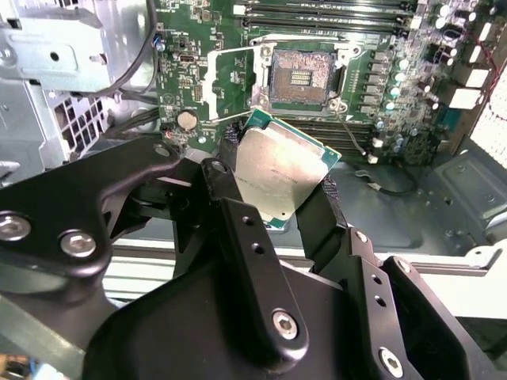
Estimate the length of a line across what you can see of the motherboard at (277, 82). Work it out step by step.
True size ≈ 30.5 cm
Endpoints: (158, 82), (487, 82)
Size in the image = 487 - 158 = 329 px
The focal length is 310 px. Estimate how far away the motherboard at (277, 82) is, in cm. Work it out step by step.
Depth = focal length * true size / size in the image = 310 * 30.5 / 329 = 28.7 cm
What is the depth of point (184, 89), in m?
0.32
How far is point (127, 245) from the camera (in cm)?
23.5
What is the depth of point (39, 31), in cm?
21.2
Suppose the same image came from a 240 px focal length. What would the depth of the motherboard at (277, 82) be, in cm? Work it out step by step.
Depth = focal length * true size / size in the image = 240 * 30.5 / 329 = 22.2 cm
